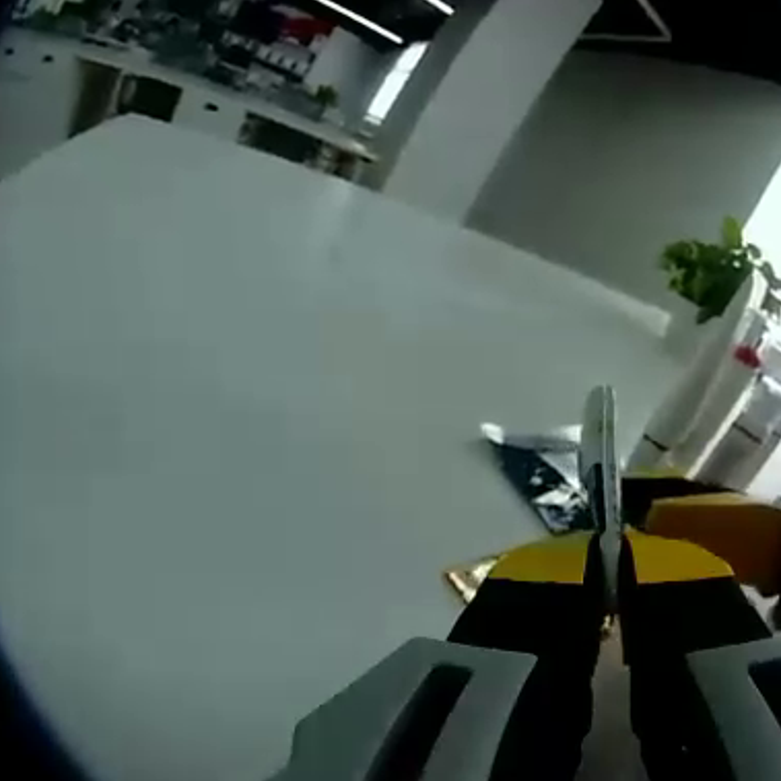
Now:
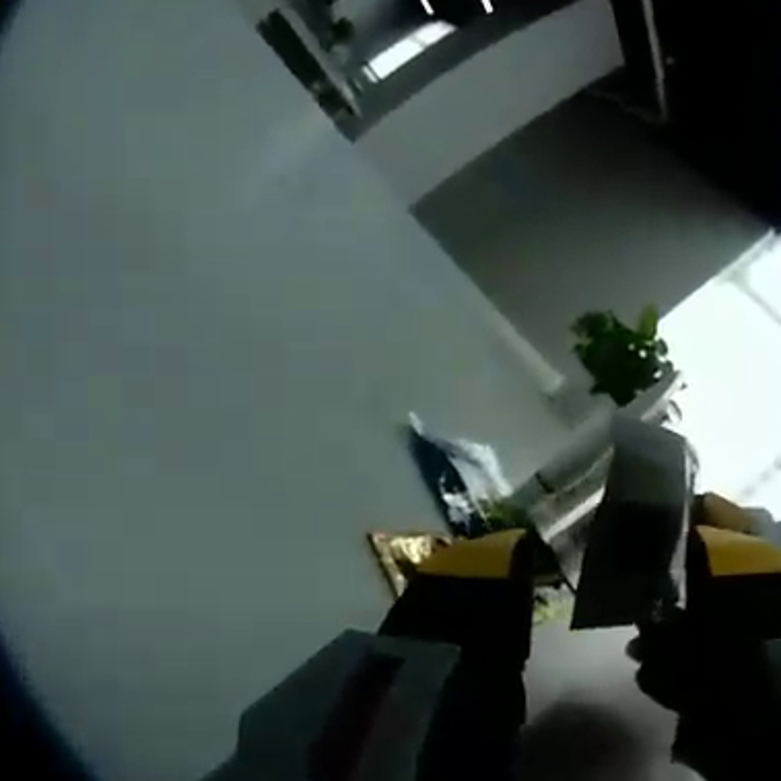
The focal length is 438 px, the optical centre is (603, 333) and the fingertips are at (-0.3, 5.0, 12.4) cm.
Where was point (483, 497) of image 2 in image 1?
[580, 485]
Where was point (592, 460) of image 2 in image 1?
[698, 400]
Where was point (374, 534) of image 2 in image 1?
[452, 573]
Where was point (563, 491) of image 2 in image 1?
[678, 445]
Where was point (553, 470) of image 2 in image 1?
[658, 426]
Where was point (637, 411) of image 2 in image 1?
[729, 329]
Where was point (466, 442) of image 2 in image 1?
[561, 429]
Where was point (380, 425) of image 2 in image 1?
[450, 448]
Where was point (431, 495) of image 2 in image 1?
[521, 500]
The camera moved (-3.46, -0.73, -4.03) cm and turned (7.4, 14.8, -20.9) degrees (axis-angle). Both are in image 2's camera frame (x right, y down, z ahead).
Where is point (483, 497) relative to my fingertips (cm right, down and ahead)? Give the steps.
Same point in image 1: (580, 485)
Lens distortion: too large to triangulate
Depth ≈ 29.8 cm
Right of the camera ≈ -8.9 cm
Down from the camera ≈ 12.1 cm
Offset = (right, down, depth) − fingertips = (-8.9, 12.1, 29.8) − (-0.3, 5.0, 12.4) = (-8.6, 7.1, 17.4) cm
Is that point where the fingertips would close? no
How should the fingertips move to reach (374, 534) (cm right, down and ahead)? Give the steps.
Same point in image 1: (452, 573)
Lens distortion: noticeable, but triangulation still works here
Without the rotation = (452, 573) rotated by (-7.4, -14.8, 20.9) degrees = (176, 588)
Parallax in x = 176 − 374 = -198 px
Pixels from centre = 176 − 603 = -427 px
Depth = (focal length × move right − pixels from centre × move ahead) ÷ parallax = (438 × (-3.46) − (-427) × (-4.03)) ÷ (-198) = (-1515.48 − 1720.81) ÷ (-198) = -3236.29 ÷ (-198) = 16.3 cm
Right of the camera ≈ -10.4 cm
Down from the camera ≈ 9.0 cm
Offset = (right, down, depth) − fingertips = (-10.4, 9.0, 16.3) − (-0.3, 5.0, 12.4) = (-10.1, 4.0, 3.9) cm
Is that point where the fingertips would close? no
